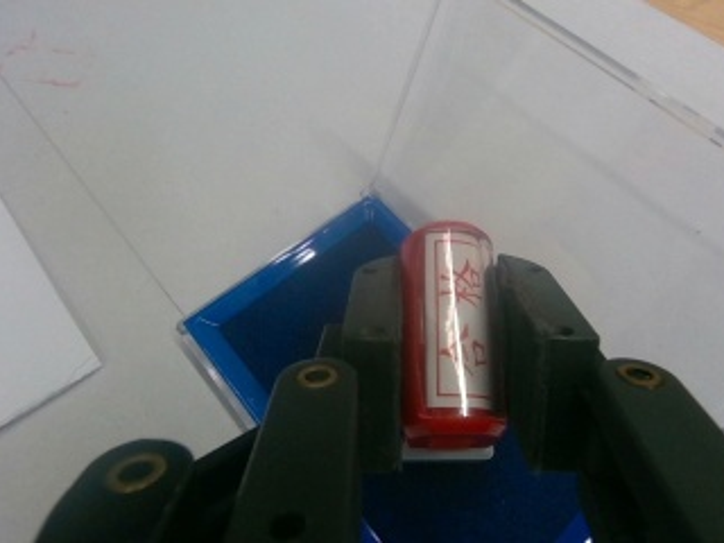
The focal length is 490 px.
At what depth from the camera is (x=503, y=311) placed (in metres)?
0.09

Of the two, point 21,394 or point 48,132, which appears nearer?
point 21,394

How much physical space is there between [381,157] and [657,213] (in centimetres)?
12.1

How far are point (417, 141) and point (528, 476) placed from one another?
148 millimetres

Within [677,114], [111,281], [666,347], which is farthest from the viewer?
[677,114]

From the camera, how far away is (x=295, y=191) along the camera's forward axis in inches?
8.39

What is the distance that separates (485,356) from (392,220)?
0.10m

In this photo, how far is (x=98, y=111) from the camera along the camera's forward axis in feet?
0.79

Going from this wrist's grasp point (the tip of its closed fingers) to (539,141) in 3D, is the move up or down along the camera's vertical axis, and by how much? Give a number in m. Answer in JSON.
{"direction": "up", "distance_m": 0.066}

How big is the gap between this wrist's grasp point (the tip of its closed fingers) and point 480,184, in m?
0.11

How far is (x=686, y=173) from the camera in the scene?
0.21 metres

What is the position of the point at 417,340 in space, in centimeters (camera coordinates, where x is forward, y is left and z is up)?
(9.0, -1.0, -1.3)

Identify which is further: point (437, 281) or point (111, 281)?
point (111, 281)

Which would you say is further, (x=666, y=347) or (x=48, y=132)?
(x=48, y=132)

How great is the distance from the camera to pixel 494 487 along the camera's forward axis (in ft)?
0.46

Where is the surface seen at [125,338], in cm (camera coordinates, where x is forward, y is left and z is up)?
(18.4, 8.4, -2.4)

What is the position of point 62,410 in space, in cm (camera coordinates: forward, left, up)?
(17.2, 9.9, -4.6)

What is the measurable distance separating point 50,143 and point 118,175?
40mm

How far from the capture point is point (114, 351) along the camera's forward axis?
181mm

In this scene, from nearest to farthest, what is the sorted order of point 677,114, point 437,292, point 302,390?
1. point 302,390
2. point 437,292
3. point 677,114

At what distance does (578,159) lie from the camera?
0.702 feet

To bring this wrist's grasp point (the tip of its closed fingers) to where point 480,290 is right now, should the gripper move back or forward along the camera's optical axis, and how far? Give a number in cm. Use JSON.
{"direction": "back", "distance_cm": 1.7}

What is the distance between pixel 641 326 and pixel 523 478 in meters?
0.08

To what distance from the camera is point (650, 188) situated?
204 mm

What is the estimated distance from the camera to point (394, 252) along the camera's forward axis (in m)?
0.18

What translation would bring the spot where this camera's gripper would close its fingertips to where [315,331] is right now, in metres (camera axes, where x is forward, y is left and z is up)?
(0.053, 0.033, -0.013)
